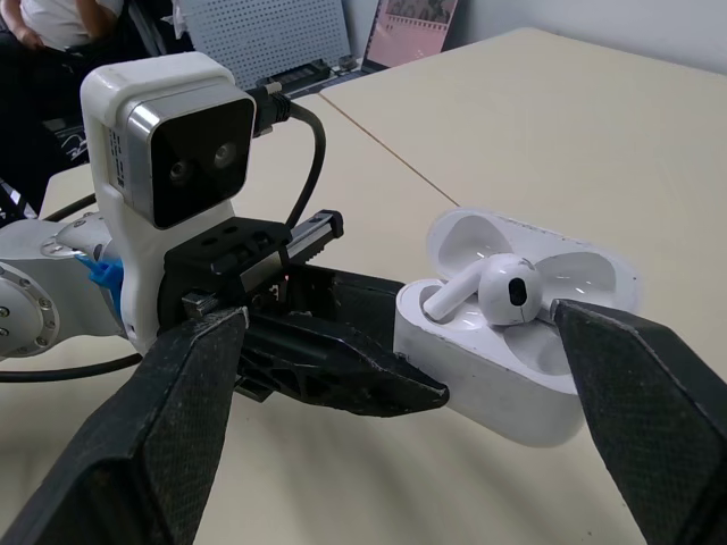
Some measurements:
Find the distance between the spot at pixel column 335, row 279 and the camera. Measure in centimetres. 15.8
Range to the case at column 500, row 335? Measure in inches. 4.1
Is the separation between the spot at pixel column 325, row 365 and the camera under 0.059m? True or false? False
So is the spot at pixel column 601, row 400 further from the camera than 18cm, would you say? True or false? False
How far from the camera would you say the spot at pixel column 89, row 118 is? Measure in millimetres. 121
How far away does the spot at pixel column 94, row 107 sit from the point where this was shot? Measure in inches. 4.6
